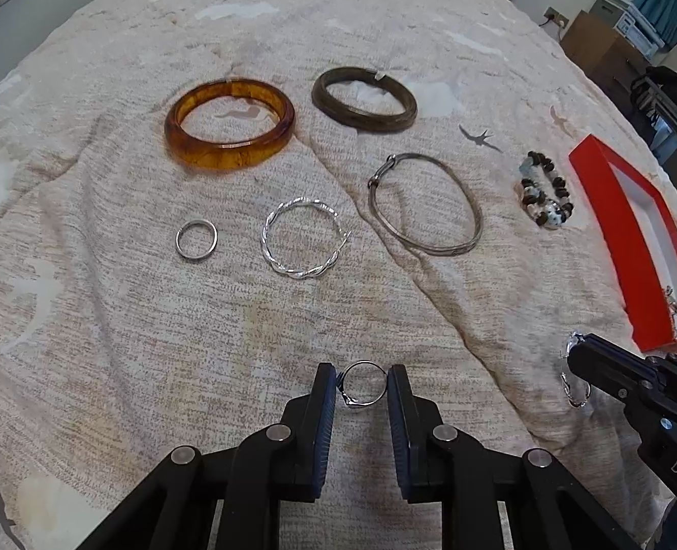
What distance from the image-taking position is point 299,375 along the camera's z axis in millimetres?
121

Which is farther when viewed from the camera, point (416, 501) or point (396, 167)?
point (396, 167)

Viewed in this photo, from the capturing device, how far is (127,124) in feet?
0.47

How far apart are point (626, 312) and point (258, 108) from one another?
30.1cm

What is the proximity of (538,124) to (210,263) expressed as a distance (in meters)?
0.33

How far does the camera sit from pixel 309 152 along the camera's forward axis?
16.1 centimetres

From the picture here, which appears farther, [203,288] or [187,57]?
[187,57]

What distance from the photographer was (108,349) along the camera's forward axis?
10.5cm

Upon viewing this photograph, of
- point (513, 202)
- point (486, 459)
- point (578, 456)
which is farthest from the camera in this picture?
point (513, 202)

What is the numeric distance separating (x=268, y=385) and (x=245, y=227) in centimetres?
7.1

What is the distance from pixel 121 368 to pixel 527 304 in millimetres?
199

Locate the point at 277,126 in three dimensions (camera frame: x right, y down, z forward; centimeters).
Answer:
(-3.4, -8.1, 15.6)

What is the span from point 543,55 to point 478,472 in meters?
0.98

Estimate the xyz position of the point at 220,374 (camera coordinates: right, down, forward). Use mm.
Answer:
(-47, 39, 114)

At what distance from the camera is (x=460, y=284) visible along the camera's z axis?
146 mm

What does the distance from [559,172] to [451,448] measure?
0.26 meters

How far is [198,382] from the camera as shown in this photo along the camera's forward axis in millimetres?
110

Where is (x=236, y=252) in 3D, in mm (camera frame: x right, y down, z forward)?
(-46, -11, 135)

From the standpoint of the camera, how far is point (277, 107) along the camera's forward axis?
0.17 m

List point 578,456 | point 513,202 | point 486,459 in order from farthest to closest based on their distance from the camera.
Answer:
point 513,202
point 578,456
point 486,459

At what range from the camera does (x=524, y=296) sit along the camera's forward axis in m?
0.15

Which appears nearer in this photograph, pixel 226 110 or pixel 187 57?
pixel 226 110

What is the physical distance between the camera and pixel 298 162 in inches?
6.19
